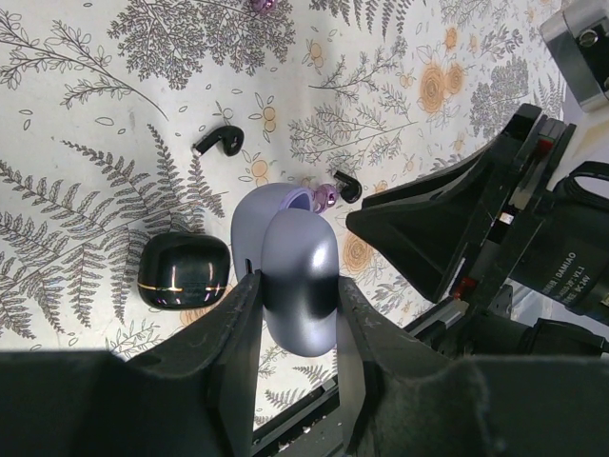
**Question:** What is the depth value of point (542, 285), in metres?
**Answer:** 0.202 metres

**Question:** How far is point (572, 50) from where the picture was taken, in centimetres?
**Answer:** 15.2 centimetres

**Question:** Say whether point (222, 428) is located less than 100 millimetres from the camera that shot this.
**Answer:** Yes

